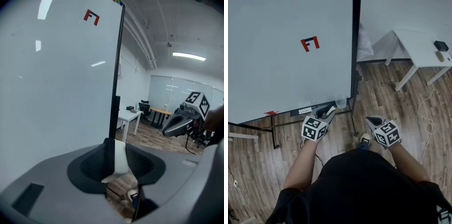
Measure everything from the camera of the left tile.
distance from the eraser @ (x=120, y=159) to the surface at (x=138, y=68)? approximately 10.0 ft
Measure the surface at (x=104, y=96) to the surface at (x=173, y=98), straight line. approximately 12.2 ft
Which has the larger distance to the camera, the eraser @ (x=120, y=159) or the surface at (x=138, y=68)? the surface at (x=138, y=68)
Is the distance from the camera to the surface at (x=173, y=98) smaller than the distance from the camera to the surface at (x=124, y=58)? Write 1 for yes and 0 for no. 0
